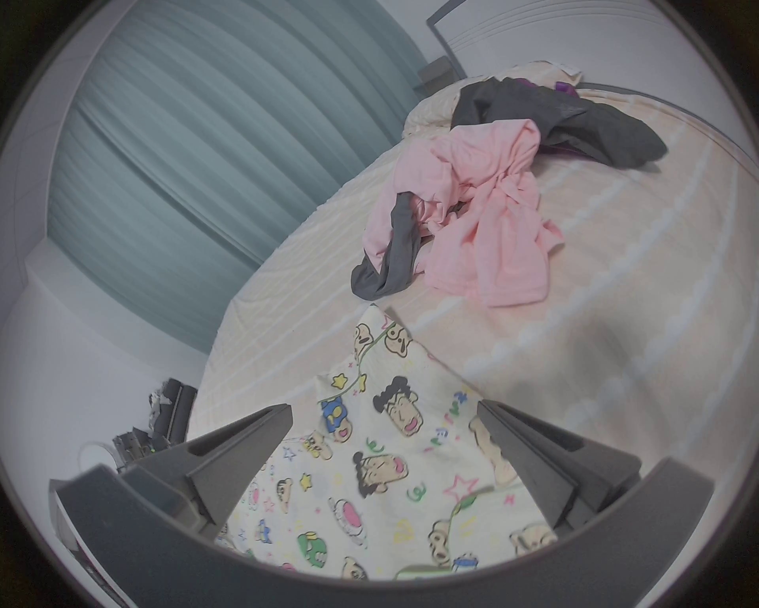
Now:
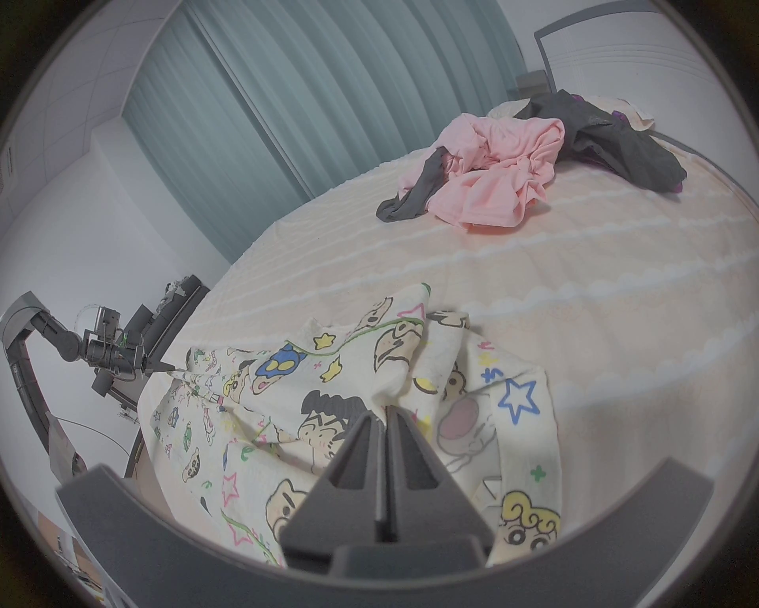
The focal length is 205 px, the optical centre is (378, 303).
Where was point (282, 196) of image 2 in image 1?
[229, 272]
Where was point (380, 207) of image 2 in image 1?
[353, 277]
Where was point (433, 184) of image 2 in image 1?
[412, 241]
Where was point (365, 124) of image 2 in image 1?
[288, 170]
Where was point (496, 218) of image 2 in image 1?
[531, 292]
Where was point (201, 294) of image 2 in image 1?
[187, 396]
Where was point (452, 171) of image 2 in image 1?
[428, 217]
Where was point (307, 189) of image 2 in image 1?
[252, 255]
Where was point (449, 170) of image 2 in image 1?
[423, 216]
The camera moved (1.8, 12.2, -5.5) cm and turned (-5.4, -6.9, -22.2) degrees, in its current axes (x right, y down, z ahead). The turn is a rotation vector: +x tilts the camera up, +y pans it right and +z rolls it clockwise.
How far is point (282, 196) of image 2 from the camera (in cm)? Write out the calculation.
Match in image 1: (229, 272)
Lens distortion: too large to triangulate
Estimated depth ≈ 150.8 cm
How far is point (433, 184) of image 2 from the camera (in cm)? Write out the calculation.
Match in image 1: (412, 241)
Lens distortion: too large to triangulate
Estimated depth ≈ 30.7 cm
